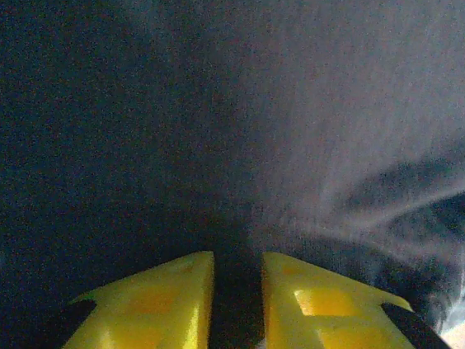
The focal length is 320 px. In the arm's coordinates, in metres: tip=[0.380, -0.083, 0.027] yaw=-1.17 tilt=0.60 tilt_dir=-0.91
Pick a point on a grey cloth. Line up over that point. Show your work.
Grey cloth: pixel (236, 106)
Spot straight below the gripper: (225, 256)
Offset right in the image ≈ 0.007 m
Offset up in the image ≈ 0.045 m
Image right, in the arm's axes = (cos(yaw), sin(yaw)) = (cos(-1.17), sin(-1.17)) = (0.390, -0.921)
Image up, in the arm's axes = (-sin(yaw), cos(yaw)) = (0.921, 0.390)
Move = offset right * image right + offset up * image up = 0.007 * (0.390, -0.921) + 0.045 * (0.921, 0.390) = (0.044, 0.011) m
New position = tip + move = (0.380, -0.083) + (0.044, 0.011) = (0.424, -0.072) m
Length of the move = sqrt(0.044^2 + 0.011^2) = 0.045 m
Lined up before moving (within 0.02 m)? 0.045 >= 0.02, so no
